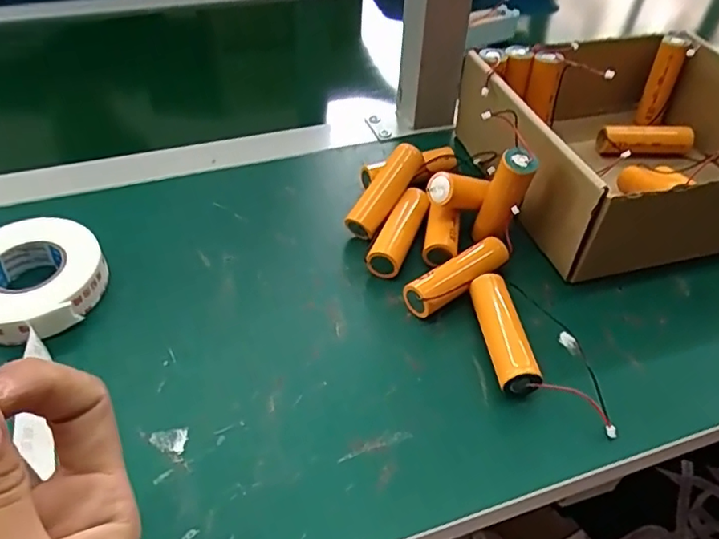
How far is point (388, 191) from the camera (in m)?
0.384
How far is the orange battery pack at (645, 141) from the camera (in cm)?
46.2
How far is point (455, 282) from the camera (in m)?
0.341
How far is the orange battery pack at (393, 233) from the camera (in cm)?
38.0
